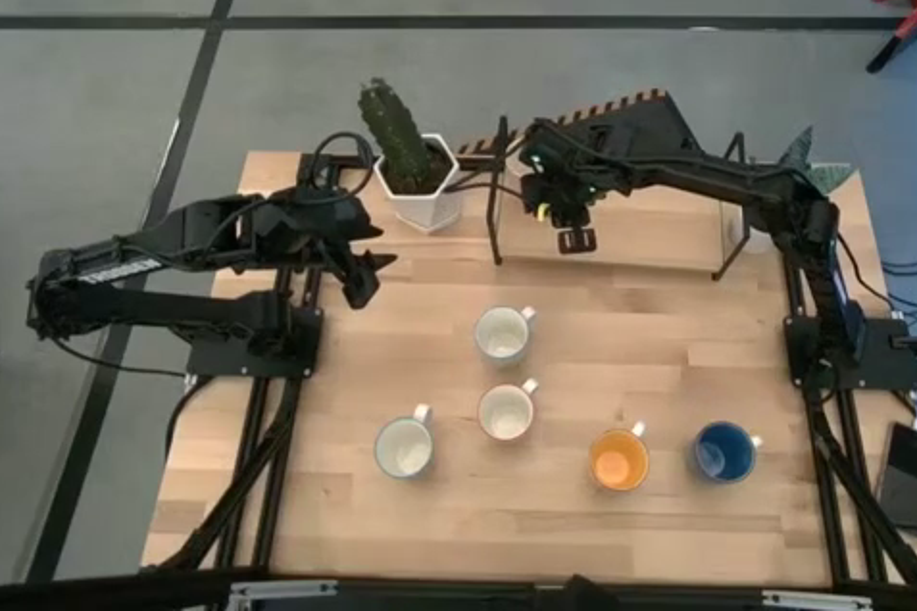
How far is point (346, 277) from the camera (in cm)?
79.3
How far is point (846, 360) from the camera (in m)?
0.940
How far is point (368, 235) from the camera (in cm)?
88.9
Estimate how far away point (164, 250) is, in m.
0.674
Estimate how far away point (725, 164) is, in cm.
72.5
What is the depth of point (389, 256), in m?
0.864
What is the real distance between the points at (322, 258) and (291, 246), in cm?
7.6
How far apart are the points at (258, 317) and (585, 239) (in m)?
0.496
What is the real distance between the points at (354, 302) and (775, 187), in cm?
53.5
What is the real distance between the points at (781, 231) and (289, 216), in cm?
56.4
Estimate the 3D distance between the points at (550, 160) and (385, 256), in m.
0.269
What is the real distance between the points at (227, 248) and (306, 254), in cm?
9.6
